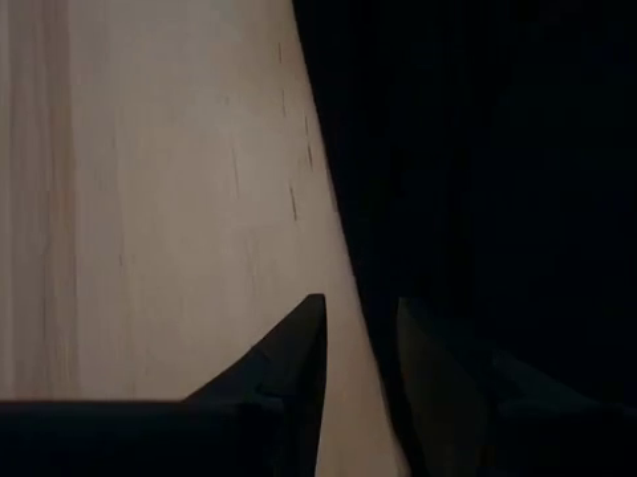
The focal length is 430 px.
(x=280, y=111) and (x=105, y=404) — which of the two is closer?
(x=105, y=404)

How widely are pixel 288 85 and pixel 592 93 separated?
0.410ft

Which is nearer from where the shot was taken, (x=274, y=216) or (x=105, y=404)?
(x=105, y=404)

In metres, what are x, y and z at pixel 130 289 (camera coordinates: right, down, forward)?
(-0.073, 0.020, 0.169)

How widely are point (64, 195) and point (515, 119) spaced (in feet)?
0.610

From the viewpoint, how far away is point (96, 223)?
0.175m

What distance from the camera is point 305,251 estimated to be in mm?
171

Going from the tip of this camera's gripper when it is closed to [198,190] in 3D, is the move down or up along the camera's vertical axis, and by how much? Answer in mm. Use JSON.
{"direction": "up", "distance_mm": 40}

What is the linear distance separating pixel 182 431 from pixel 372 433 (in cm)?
13.3

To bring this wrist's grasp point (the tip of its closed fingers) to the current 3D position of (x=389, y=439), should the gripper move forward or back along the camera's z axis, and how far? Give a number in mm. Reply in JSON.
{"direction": "forward", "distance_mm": 43}

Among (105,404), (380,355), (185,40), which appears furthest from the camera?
(185,40)

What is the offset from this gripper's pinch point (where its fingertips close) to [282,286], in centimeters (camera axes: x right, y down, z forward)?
(-2.7, -0.1, 5.9)

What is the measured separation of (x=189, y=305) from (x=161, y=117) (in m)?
0.082

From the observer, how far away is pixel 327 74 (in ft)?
0.606

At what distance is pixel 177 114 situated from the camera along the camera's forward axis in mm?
186

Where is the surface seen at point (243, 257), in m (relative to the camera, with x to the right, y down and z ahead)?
(-0.030, 0.008, 0.171)

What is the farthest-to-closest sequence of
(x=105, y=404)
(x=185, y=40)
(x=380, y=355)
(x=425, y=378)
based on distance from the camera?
1. (x=185, y=40)
2. (x=380, y=355)
3. (x=425, y=378)
4. (x=105, y=404)

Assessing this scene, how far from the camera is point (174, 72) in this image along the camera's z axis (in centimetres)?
19.1

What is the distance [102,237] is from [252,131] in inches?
2.94

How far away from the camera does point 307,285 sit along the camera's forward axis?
0.549 feet

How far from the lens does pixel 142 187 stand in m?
0.179

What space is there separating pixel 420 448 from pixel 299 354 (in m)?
0.105

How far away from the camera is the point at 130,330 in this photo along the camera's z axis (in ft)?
0.541

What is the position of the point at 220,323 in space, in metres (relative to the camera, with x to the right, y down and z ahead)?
(-0.037, 0.033, 0.165)

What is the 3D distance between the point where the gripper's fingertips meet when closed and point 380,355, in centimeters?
5.6

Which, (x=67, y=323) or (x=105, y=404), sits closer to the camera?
(x=105, y=404)

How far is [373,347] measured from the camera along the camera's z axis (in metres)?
0.160
